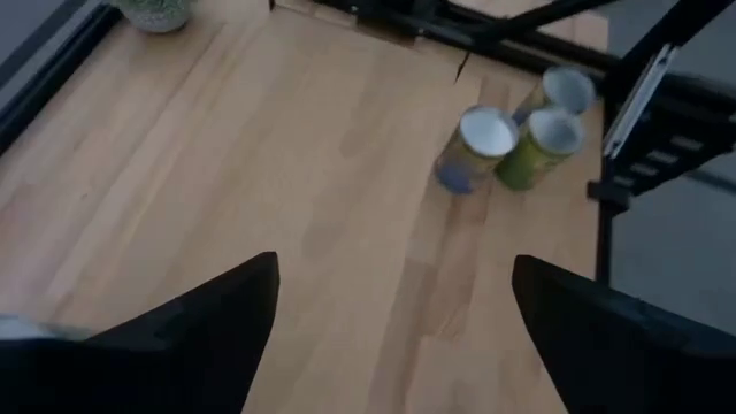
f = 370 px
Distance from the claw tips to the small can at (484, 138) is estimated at three hundred thirty-four millimetres.
